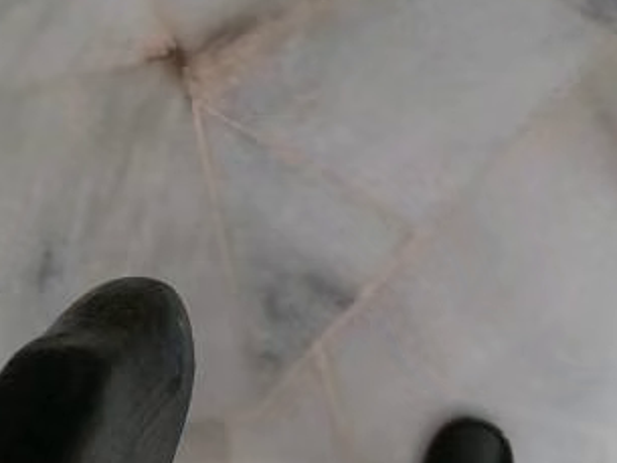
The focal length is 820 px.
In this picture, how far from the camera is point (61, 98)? 29.5 inches
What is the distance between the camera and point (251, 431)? 26.8 inches
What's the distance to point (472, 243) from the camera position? 26.5 inches
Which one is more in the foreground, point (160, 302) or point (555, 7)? point (160, 302)
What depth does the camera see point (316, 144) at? 27.7 inches
